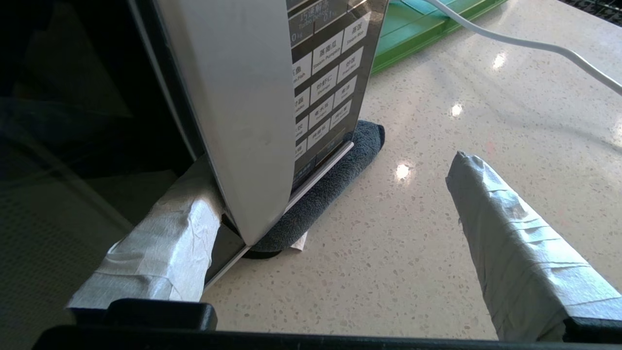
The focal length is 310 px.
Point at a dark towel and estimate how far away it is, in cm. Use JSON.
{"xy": [330, 184], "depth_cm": 25.5}
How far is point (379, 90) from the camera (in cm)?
34.8
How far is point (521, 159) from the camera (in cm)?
31.6
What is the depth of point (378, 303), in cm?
22.9
